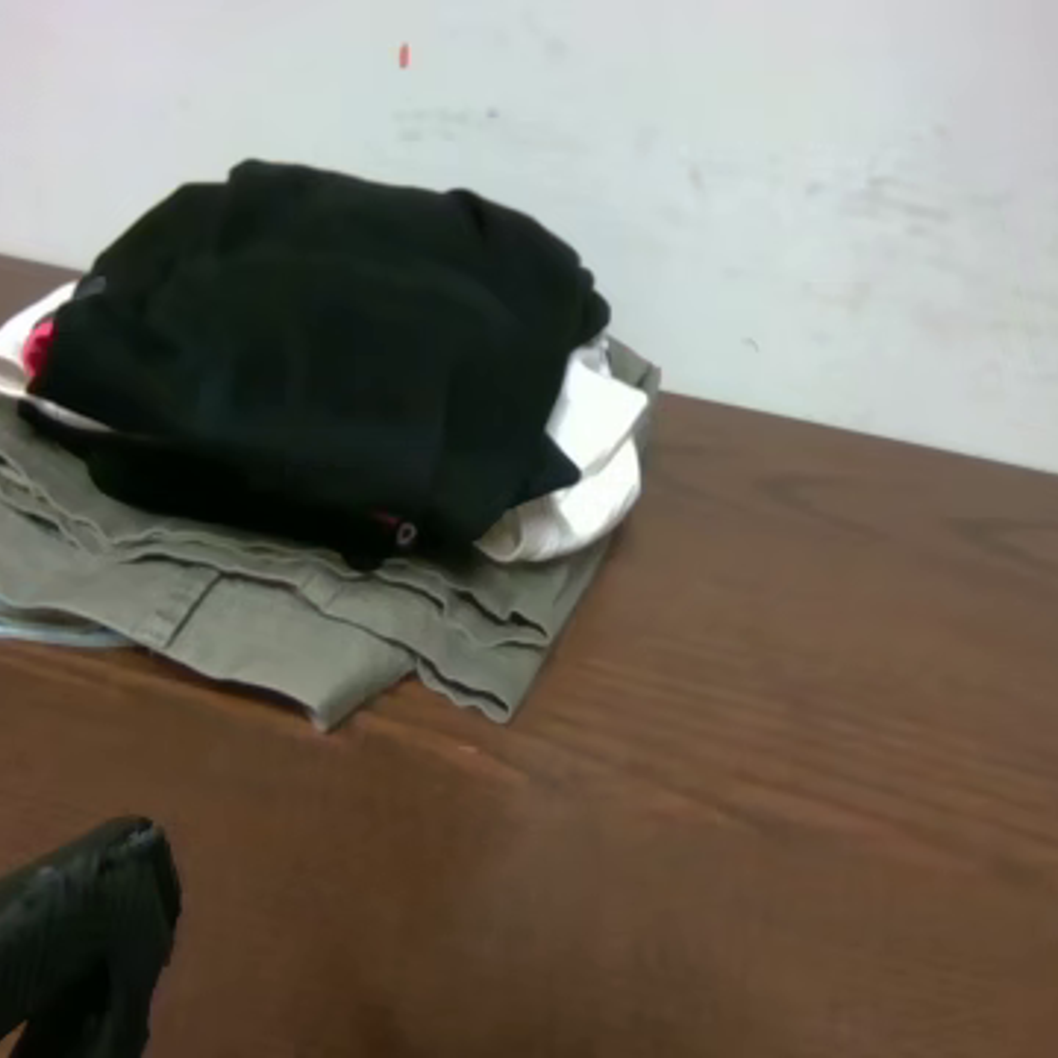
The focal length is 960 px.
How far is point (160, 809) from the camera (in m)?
0.284
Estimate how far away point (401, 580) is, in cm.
34.2
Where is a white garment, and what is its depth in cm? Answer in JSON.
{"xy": [559, 524], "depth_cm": 37.6}
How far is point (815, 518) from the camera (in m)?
0.505
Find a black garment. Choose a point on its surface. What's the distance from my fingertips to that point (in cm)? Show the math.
Where the fingertips would meet: at (623, 870), depth: about 9.5 cm
Black garment: at (324, 324), depth: about 34.9 cm
Forward = object depth - fingertip depth = 34.9 - 9.5 = 25.4 cm
Right of the fingertips: about -11.2 cm
Down from the fingertips: about -11.0 cm
Total distance = sqrt(forward^2 + right^2 + down^2) = sqrt(25.4^2 + (-11.2)^2 + (-11.0)^2) = 29.9 cm
